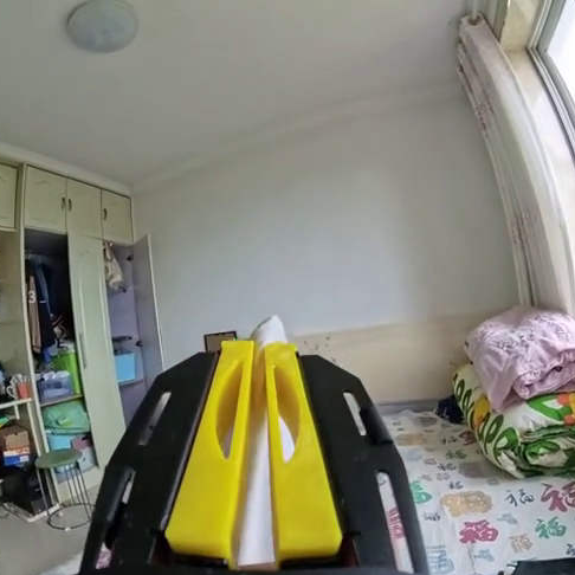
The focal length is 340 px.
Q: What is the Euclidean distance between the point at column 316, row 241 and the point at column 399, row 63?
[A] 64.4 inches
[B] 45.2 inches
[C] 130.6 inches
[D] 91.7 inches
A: [D]
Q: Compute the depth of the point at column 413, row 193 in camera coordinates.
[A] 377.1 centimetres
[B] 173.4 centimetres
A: [A]
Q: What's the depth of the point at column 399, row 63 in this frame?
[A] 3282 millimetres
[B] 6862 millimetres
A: [A]
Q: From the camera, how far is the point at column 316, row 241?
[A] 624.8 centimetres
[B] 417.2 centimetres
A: [B]
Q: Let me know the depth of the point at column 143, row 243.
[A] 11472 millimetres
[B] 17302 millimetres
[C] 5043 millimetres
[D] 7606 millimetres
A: [C]
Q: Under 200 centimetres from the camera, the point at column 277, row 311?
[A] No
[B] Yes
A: [A]
